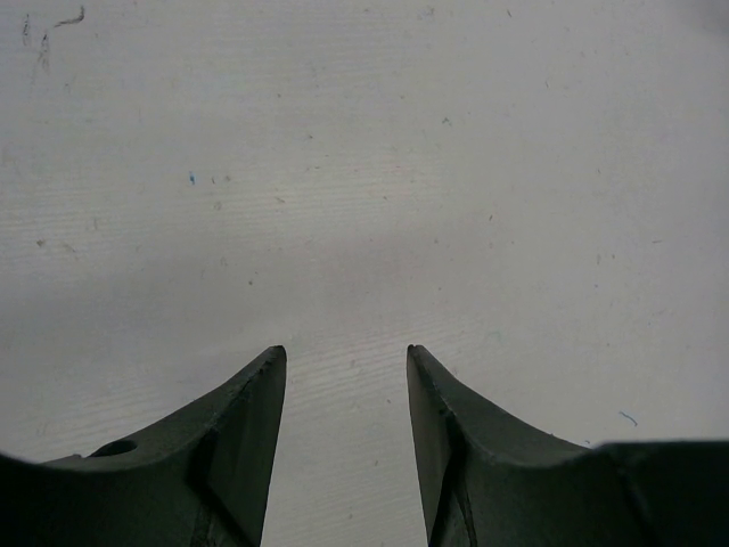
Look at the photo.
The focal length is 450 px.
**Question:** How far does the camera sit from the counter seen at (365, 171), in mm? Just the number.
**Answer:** 267

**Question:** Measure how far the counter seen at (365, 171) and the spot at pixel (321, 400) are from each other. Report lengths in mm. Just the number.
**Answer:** 140

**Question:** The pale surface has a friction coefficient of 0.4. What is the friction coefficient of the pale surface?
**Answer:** The friction coefficient of the pale surface is 0.4.

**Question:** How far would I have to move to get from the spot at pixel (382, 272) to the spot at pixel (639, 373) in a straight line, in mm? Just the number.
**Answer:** 241

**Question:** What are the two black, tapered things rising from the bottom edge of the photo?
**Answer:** They are the two fingers of a gripper.

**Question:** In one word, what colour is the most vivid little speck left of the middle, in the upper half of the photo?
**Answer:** Blue

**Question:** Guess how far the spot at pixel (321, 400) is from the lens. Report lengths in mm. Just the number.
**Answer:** 267

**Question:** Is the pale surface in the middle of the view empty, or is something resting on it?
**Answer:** It is empty, with nothing resting on it.

